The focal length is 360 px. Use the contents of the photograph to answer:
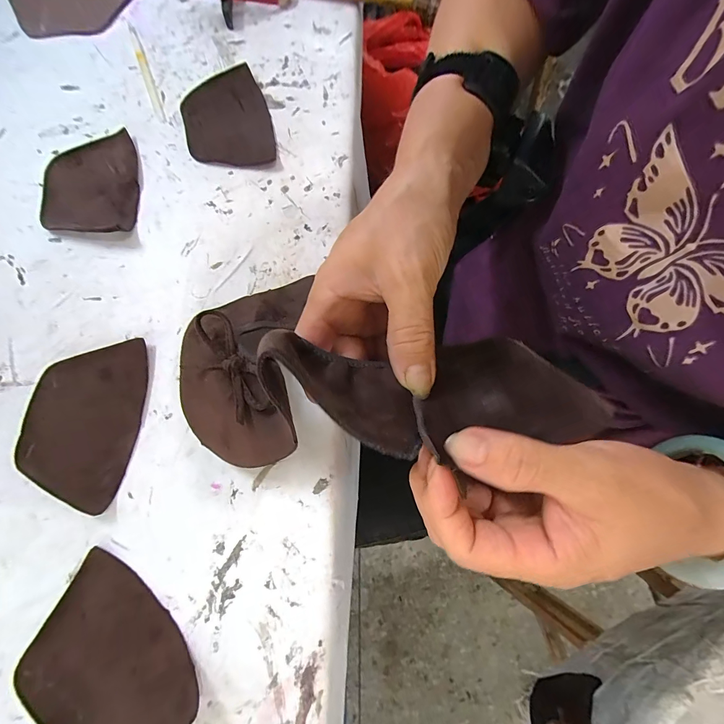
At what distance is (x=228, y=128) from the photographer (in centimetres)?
30.7

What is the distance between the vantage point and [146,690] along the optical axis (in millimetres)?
194

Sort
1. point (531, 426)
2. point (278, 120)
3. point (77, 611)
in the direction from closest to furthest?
point (531, 426), point (77, 611), point (278, 120)

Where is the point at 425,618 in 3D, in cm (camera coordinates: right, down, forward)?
(14.5, 58.8, 81.6)

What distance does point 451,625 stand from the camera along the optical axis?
31.91 inches

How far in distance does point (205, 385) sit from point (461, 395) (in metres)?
0.151

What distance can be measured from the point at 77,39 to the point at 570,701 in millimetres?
784

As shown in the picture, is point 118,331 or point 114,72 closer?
point 118,331

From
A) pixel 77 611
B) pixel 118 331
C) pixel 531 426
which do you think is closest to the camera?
pixel 531 426

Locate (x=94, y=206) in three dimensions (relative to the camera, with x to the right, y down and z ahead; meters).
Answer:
(-0.213, -0.124, 0.284)

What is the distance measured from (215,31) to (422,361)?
40.2 cm

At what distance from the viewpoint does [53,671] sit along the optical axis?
0.641 ft

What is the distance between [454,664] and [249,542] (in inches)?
33.34

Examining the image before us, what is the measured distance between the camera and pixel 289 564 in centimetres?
21.9

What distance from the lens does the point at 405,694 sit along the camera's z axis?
770mm

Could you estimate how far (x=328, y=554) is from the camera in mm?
222

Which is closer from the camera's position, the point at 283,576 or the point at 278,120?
the point at 283,576

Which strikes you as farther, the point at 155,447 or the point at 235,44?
the point at 235,44

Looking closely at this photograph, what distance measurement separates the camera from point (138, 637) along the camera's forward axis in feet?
0.671

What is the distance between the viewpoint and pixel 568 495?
0.142 metres

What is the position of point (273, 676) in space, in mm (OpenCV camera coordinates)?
(-50, 179, 202)

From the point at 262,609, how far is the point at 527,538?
0.161m

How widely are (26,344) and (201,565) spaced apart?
200 mm
